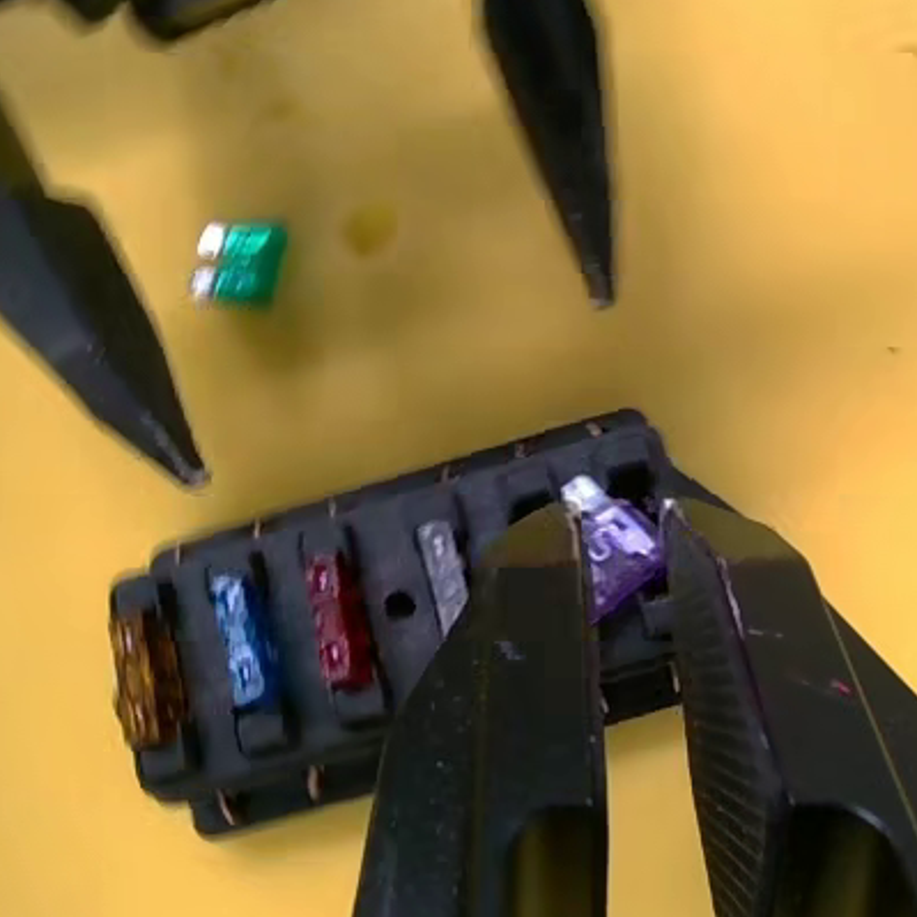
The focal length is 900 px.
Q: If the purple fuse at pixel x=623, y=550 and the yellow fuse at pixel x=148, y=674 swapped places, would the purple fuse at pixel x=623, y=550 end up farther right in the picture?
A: no
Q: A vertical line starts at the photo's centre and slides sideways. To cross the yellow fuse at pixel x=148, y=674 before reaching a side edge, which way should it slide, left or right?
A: left
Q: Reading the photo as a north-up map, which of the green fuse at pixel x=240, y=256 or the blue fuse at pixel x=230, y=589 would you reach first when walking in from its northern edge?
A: the green fuse
